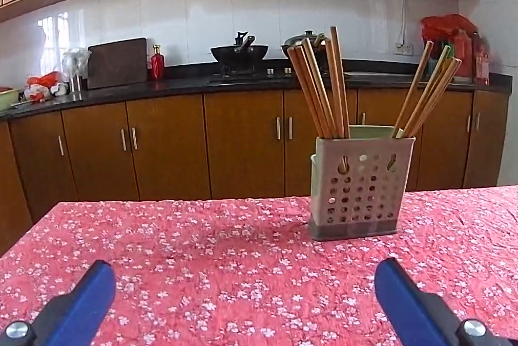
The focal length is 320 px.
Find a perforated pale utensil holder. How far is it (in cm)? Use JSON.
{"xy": [356, 175], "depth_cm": 38.5}
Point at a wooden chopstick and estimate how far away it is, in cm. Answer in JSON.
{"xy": [334, 53], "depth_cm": 31.3}
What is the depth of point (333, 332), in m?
0.266
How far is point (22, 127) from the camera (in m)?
1.433
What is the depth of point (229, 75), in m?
1.658
